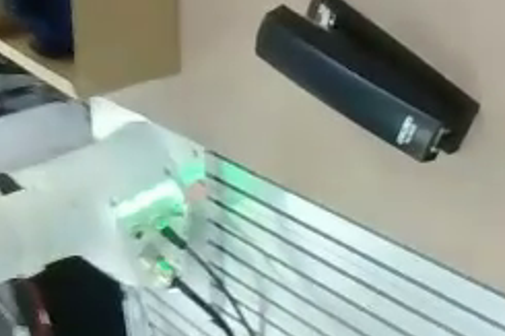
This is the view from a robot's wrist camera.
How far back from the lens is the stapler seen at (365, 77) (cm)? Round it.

36

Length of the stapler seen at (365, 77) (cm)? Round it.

12

